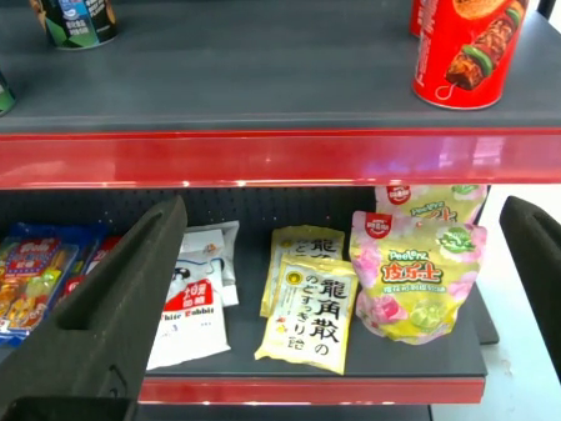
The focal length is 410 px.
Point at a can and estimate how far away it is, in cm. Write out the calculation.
Pixel: (470, 26)
Opposite edges: (419, 43), (511, 57)
Apparent size = √((511 - 419)² + (57 - 43)²) = 93 px
Actual size ≈ 6.1 cm
Depth = focal length · actual size / apparent size = 410 · 6.1 / 93 = 26.9 cm
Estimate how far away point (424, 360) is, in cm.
63.8
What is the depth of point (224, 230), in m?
0.766
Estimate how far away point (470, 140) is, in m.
0.291
